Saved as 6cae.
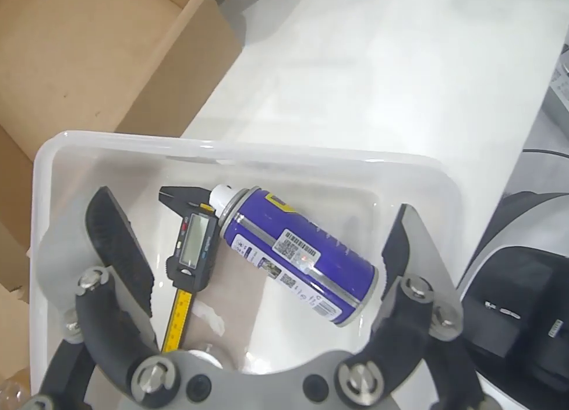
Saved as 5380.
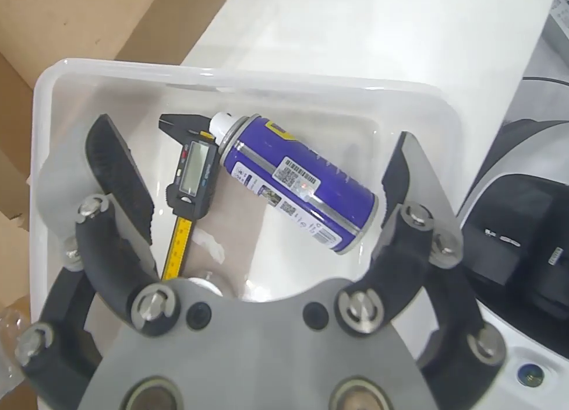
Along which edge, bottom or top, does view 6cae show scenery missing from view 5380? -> Top
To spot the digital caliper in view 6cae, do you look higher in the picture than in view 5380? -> No
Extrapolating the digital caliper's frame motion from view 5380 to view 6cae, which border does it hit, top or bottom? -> Bottom
